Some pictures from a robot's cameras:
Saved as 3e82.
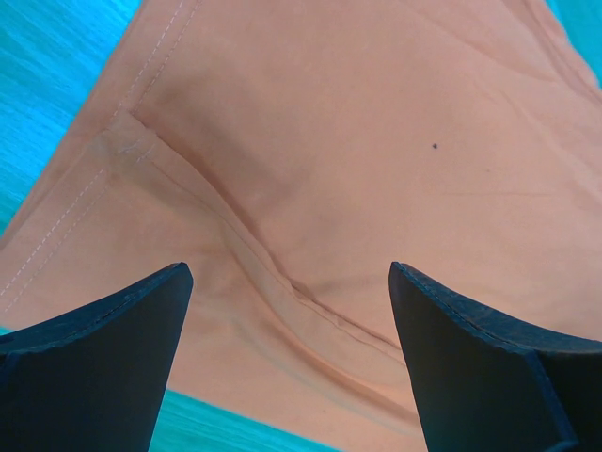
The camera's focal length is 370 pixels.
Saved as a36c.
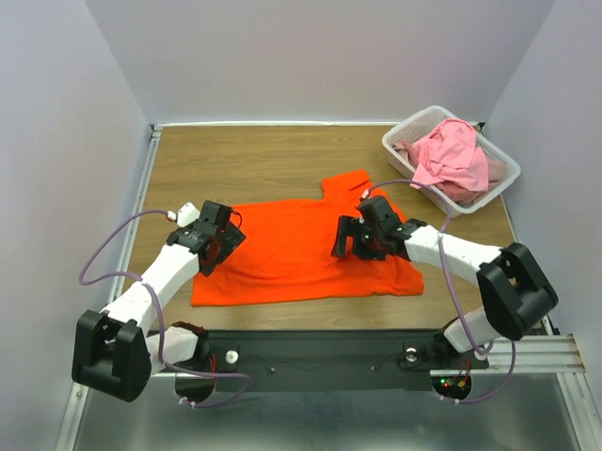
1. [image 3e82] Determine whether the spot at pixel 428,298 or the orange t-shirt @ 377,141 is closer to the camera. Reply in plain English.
Of the spot at pixel 428,298 and the orange t-shirt @ 377,141, the lower depth value goes to the spot at pixel 428,298.
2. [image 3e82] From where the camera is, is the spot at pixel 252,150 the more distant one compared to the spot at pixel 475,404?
yes
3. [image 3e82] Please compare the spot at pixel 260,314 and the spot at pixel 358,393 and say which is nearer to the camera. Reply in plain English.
Of the spot at pixel 260,314 and the spot at pixel 358,393, the one in front from the camera's view is the spot at pixel 260,314.
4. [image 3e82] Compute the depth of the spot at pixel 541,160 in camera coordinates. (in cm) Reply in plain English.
The camera is separated from the spot at pixel 541,160 by 24.5 cm.
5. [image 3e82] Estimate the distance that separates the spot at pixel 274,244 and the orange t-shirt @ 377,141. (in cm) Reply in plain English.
Going straight from the spot at pixel 274,244 to the orange t-shirt @ 377,141 covers 8.3 cm.
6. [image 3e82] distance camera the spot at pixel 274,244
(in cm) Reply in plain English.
The distance from the camera to the spot at pixel 274,244 is 21.5 cm.
